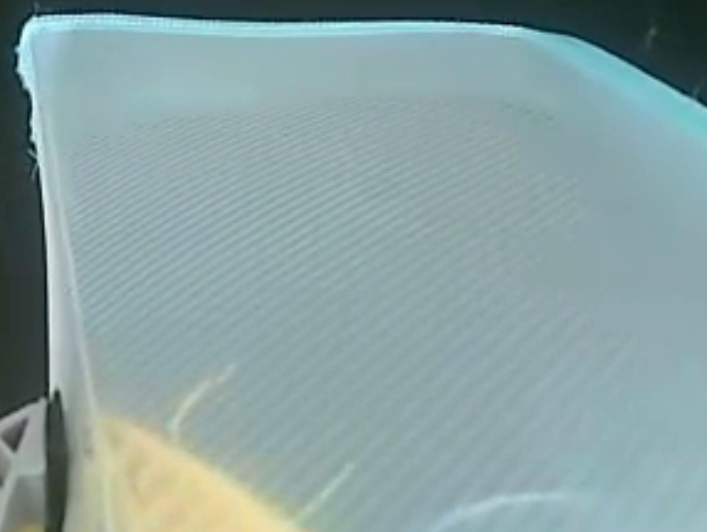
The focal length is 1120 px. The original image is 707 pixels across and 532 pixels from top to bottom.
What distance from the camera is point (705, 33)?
0.888 ft

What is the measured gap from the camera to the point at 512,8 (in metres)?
0.261

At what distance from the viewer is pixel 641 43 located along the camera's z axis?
26.7 centimetres

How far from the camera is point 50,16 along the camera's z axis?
0.236m

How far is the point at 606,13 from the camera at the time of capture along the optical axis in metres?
0.265

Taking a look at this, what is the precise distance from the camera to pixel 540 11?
26.2 centimetres
